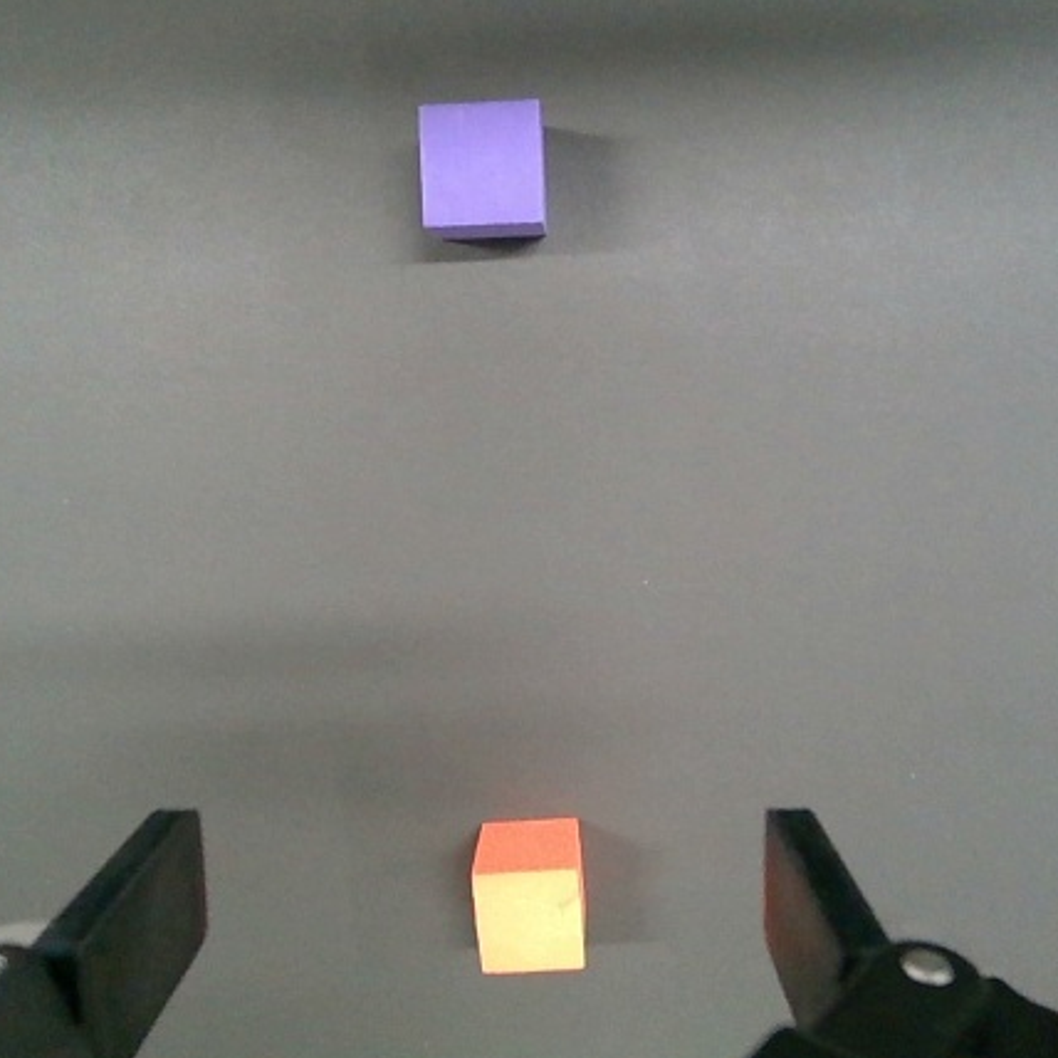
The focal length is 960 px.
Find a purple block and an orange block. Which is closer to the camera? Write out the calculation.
Purple block: pixel (480, 149), depth ~ 48.2 cm
Orange block: pixel (530, 896), depth ~ 54.9 cm
Compare the depths: 48.2 < 54.9
Closer to the camera: purple block
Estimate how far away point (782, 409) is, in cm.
54.8
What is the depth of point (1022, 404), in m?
0.540
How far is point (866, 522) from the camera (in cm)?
55.6
